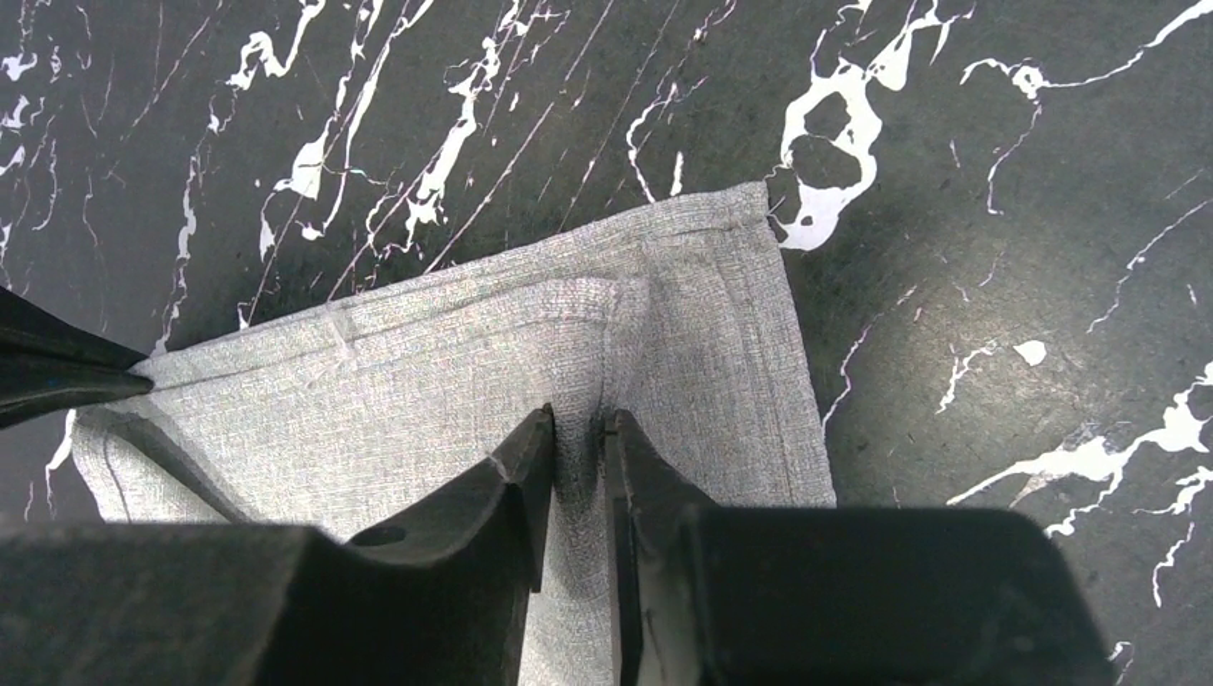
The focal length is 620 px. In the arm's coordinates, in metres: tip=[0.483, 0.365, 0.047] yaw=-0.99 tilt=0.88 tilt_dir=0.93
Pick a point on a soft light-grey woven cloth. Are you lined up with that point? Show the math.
Soft light-grey woven cloth: at (309, 420)
Spot straight below the gripper: (597, 413)
Error right in the picture ≈ -0.107 m
Error up in the picture ≈ -0.010 m
Picture right, in the arm's axes = (cos(yaw), sin(yaw)) = (cos(-0.99), sin(-0.99)) = (0.549, -0.836)
Picture up, in the arm's axes = (-sin(yaw), cos(yaw)) = (0.836, 0.549)
Move = error right × picture right + error up × picture up = -0.107 × (0.549, -0.836) + (-0.010) × (0.836, 0.549) = (-0.067, 0.084) m
New position = tip + move = (0.483, 0.365) + (-0.067, 0.084) = (0.416, 0.449) m
Length of the move = √((-0.067)² + 0.084²) = 0.107 m
Lined up (within 0.02 m)? 0.107 ≥ 0.02, so no
